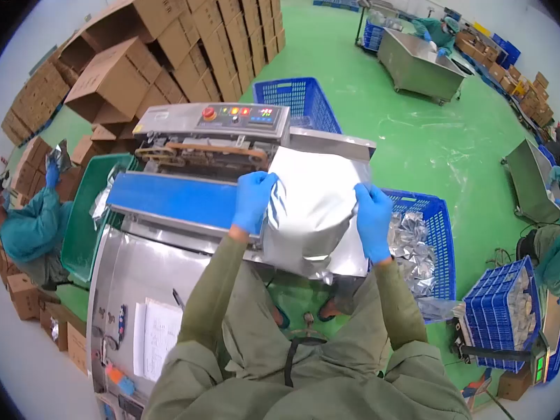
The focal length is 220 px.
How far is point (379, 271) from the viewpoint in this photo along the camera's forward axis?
372mm

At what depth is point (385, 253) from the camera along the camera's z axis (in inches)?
14.33

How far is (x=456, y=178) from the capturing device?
4.240ft

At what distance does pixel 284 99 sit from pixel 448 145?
146.7 cm

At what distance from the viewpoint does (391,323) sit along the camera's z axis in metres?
0.361

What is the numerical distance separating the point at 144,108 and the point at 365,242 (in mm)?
941

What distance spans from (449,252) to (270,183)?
0.898 m

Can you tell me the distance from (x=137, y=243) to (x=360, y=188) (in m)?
0.816

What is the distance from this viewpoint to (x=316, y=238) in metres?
0.414

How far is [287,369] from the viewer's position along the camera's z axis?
1.504 feet

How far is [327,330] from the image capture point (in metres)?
0.975

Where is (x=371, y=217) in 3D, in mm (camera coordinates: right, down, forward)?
(164, 12, 361)

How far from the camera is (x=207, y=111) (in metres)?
0.559

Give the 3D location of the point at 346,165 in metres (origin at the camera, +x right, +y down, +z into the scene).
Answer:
(0.132, -0.090, 0.412)

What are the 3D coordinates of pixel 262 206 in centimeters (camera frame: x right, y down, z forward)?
(-3.5, -0.8, 42.7)

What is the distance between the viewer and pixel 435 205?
884 mm

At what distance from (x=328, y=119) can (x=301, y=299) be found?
3.274 ft
